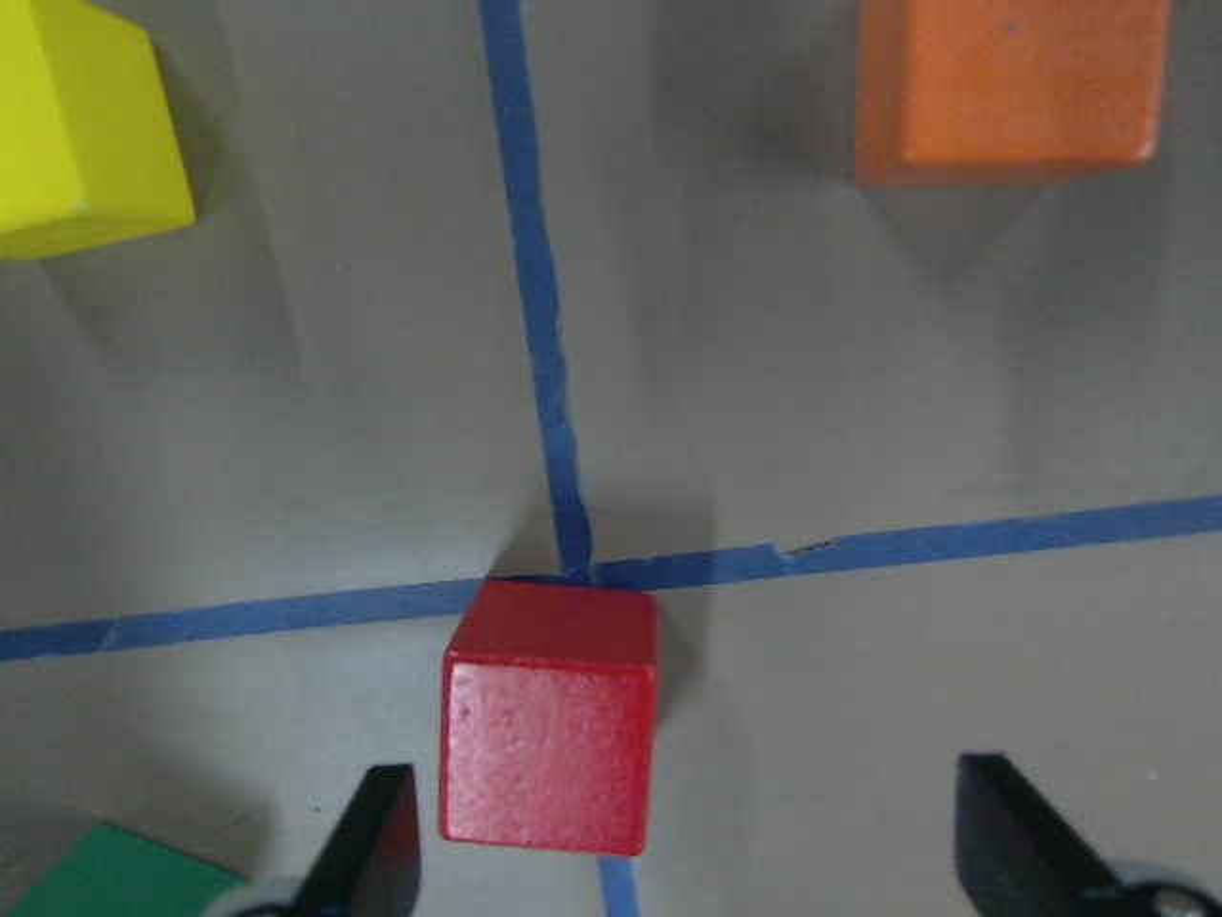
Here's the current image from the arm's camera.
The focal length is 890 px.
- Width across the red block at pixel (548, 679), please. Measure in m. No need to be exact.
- 0.05 m
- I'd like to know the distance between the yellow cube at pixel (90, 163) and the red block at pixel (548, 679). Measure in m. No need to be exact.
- 0.15 m
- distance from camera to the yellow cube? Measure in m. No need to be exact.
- 0.19 m
